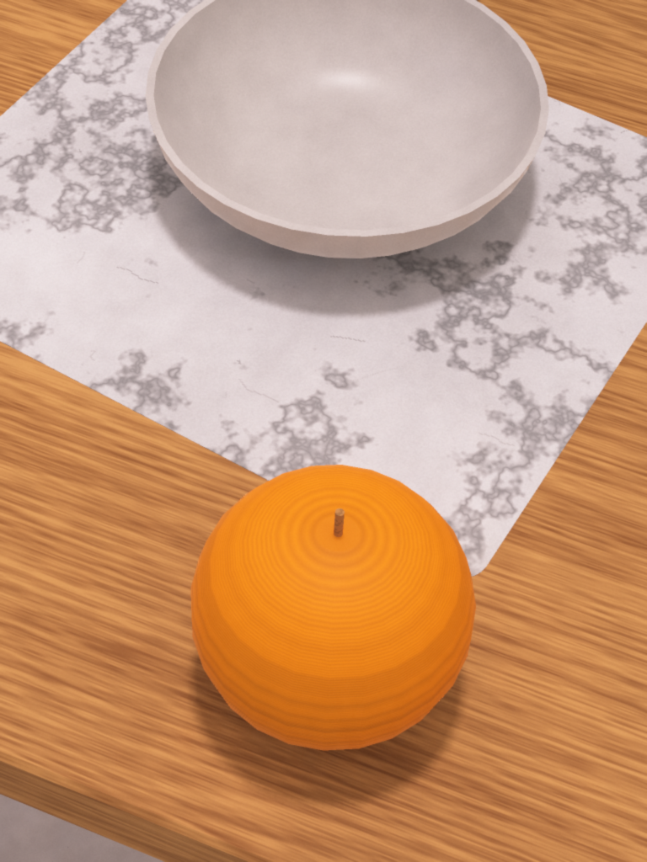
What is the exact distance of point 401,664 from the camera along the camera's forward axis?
453 mm

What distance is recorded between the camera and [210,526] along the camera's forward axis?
54.8cm

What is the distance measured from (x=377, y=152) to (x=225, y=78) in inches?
2.63

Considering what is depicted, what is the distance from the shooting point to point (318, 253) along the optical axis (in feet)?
1.934

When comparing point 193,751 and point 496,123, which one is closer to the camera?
point 193,751

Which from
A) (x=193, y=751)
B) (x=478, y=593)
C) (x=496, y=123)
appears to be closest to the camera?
(x=193, y=751)

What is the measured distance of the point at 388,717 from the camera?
46.1 cm

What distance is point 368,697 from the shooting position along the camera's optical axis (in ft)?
1.486

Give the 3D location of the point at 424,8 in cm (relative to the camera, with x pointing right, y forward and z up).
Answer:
(4.0, 66.3, 16.7)

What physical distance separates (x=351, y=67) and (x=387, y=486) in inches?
10.04

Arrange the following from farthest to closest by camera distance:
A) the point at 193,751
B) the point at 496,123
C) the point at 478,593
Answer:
the point at 496,123 → the point at 478,593 → the point at 193,751

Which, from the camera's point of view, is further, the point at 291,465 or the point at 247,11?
the point at 247,11

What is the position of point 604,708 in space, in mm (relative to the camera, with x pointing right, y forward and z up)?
(86, 513, -85)

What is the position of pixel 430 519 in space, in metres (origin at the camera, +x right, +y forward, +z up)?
(0.030, 0.472, -0.025)

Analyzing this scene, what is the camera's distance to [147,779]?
1.618ft

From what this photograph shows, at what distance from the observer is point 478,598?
0.535 m

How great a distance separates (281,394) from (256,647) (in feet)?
0.486

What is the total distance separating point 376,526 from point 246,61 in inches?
10.60

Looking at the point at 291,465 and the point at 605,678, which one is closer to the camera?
the point at 605,678

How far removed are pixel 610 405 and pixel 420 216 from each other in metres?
0.106

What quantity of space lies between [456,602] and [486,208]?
0.586 feet

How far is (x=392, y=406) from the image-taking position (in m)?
0.581

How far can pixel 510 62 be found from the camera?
2.110 ft
